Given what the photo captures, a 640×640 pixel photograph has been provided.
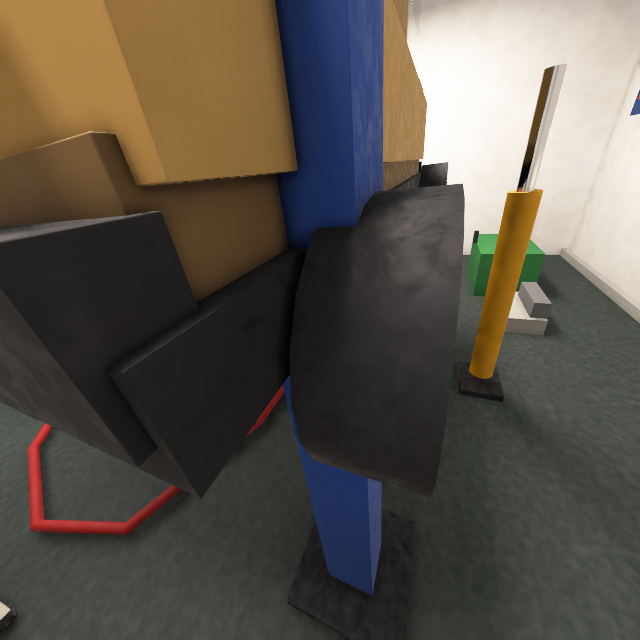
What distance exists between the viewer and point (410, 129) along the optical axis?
156.7 cm

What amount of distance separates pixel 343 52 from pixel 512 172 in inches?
228.83

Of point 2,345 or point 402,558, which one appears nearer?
point 2,345

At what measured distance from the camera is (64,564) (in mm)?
1523

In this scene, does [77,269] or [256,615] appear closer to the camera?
[77,269]

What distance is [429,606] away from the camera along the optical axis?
1218 millimetres

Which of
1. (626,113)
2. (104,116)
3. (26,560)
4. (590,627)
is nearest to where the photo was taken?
(104,116)

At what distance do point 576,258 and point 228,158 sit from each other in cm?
596.0

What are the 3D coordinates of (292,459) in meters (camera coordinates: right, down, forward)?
(-0.204, 1.034, 1.928)

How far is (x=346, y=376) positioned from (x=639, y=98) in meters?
5.42

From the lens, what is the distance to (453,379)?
2.44 meters

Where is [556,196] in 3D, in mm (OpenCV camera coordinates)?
(4058, -2119, 4465)

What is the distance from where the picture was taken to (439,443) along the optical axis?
13.09 inches

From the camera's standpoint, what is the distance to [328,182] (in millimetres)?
395

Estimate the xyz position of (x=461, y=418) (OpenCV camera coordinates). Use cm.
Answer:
(112.4, 78.2, 206.7)

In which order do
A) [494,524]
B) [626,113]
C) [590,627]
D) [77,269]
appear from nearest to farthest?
[77,269]
[590,627]
[494,524]
[626,113]

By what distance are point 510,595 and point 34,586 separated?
250.1 centimetres

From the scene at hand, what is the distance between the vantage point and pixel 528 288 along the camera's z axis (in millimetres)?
3067

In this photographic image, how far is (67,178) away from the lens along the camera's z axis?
9.04 inches

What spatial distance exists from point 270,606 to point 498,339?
7.221ft

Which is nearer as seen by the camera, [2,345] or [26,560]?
[2,345]

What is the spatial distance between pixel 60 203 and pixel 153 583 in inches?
79.69

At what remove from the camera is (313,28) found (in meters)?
0.32
